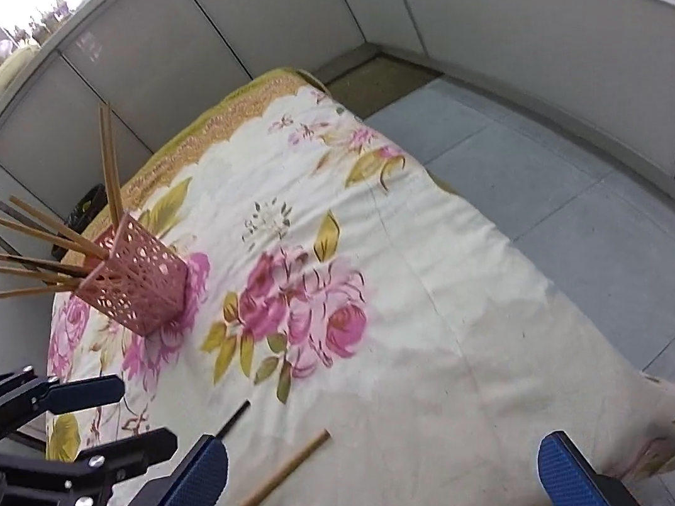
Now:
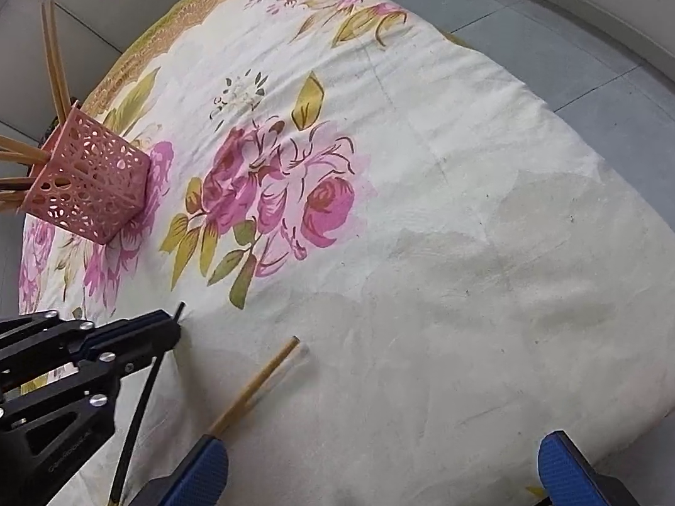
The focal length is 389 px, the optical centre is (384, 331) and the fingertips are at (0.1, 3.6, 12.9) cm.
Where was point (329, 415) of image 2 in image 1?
[347, 480]
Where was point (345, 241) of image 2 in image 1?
[361, 354]
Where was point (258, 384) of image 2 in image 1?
[293, 460]
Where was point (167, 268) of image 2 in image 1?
[208, 365]
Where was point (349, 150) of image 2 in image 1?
[360, 282]
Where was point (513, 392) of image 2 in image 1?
[480, 461]
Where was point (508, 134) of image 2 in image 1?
[480, 269]
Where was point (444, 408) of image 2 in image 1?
[431, 474]
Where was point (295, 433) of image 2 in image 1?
[320, 494]
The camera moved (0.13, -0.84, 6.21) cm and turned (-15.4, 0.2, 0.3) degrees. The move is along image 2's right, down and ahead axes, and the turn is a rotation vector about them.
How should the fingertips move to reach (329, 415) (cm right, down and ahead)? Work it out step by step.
In image 1: (347, 480)
Lens distortion: too large to triangulate
Depth by eye ≈ 16.5 cm
Right of the camera = (x − centre x) × depth / focal length = (329 − 384) × 16.5 / 389 = -2.3 cm
Down from the camera = (y − centre y) × depth / focal length = (415 − 331) × 16.5 / 389 = 3.6 cm
From the fingertips = (right, down, depth) − fingertips = (-2.3, 3.6, 16.5) − (0.1, 3.6, 12.9) = (-2.4, 0.0, 3.6) cm
Between the fingers? no
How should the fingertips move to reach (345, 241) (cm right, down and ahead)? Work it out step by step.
In image 1: (361, 354)
Lens distortion: too large to triangulate
Depth by eye ≈ 18.1 cm
Right of the camera = (x − centre x) × depth / focal length = (345 − 384) × 18.1 / 389 = -1.8 cm
Down from the camera = (y − centre y) × depth / focal length = (241 − 331) × 18.1 / 389 = -4.2 cm
From the fingertips = (right, down, depth) − fingertips = (-1.8, -4.2, 18.1) − (0.1, 3.6, 12.9) = (-1.9, -7.8, 5.2) cm
Between the fingers? no
